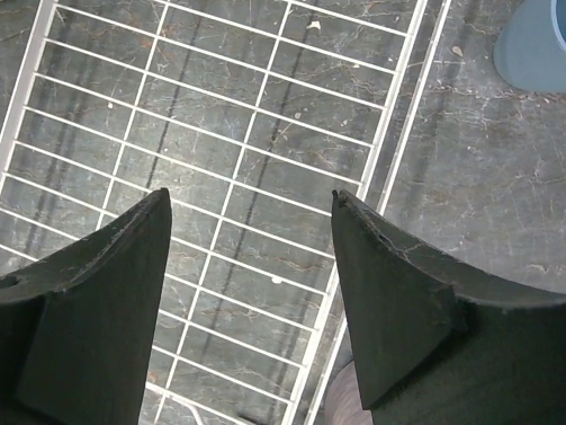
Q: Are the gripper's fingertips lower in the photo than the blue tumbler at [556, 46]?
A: yes
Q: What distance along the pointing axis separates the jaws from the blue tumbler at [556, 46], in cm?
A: 11.1 cm
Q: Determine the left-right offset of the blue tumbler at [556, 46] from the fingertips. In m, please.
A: 0.164 m right
